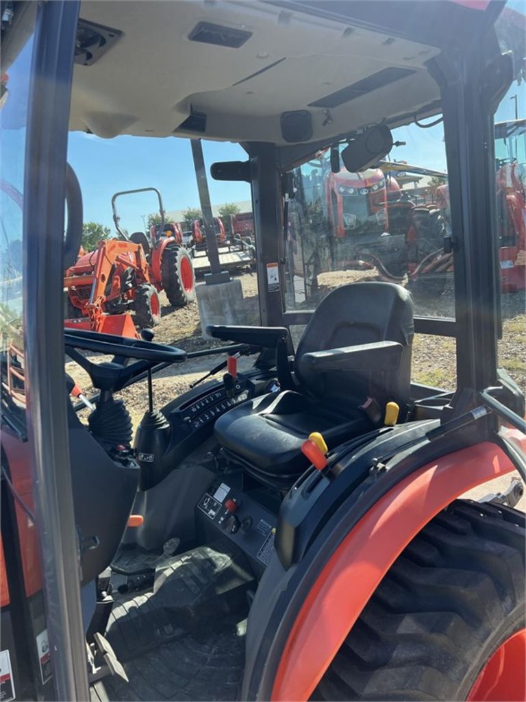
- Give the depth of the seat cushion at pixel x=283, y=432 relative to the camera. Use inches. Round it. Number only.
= 97
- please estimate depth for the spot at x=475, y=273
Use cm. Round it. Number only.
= 204
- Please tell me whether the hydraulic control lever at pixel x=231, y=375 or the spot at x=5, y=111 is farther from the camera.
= hydraulic control lever at pixel x=231, y=375
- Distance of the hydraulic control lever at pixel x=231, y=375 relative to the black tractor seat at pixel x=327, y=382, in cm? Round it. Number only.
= 42
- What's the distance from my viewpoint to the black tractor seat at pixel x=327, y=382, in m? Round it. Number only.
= 2.67
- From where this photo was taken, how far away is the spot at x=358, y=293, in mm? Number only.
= 2644
